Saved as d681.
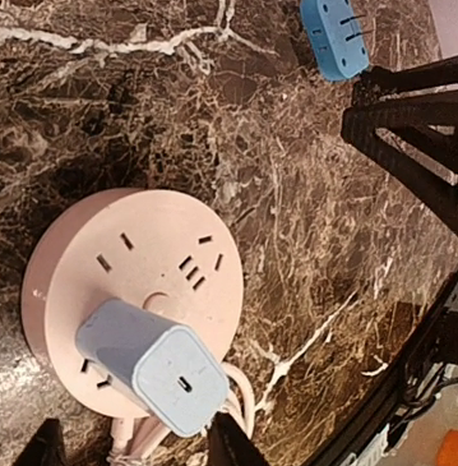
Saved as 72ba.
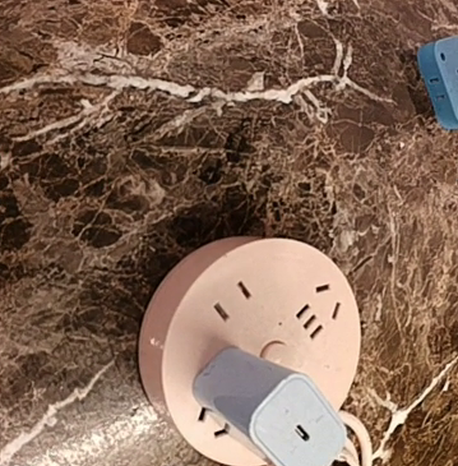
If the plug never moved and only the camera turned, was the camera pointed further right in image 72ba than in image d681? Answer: no
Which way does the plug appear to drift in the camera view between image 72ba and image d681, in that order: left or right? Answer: left
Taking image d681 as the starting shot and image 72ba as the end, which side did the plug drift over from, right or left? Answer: left
